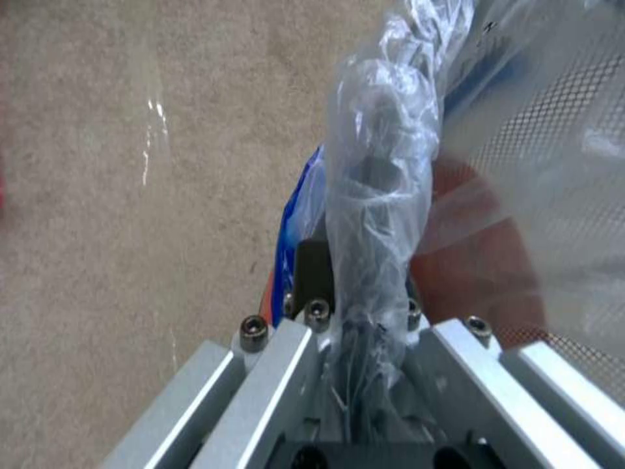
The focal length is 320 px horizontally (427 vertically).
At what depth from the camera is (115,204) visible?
0.398 meters

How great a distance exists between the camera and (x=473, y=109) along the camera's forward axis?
17.4 cm

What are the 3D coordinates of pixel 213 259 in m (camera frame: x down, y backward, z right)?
(0.025, -0.416, -0.131)

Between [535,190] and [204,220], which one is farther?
[204,220]

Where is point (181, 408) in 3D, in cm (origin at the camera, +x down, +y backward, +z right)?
(2.8, -6.7, -2.8)

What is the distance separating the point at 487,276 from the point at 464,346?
15.9cm

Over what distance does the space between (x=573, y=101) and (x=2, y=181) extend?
532 millimetres

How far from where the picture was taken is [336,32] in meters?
0.605

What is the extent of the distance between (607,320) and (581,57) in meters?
0.109

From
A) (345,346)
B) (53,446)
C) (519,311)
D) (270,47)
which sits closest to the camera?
(345,346)

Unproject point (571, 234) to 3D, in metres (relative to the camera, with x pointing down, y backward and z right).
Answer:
(0.000, -0.181, 0.146)

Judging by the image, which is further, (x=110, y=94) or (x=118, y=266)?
(x=110, y=94)

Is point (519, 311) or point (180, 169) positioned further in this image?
point (180, 169)

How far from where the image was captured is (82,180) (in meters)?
0.394

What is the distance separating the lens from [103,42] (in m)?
0.454

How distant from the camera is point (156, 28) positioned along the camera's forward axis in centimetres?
48.7

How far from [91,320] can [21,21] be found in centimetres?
32.9

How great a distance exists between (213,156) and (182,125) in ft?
0.183

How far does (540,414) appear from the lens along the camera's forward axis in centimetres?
6.1

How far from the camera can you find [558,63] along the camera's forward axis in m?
0.152

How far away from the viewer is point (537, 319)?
0.667 ft

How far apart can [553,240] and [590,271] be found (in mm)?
22

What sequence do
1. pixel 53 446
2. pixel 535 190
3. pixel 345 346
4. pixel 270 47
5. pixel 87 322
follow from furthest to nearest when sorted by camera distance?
pixel 270 47 > pixel 87 322 > pixel 53 446 > pixel 535 190 > pixel 345 346
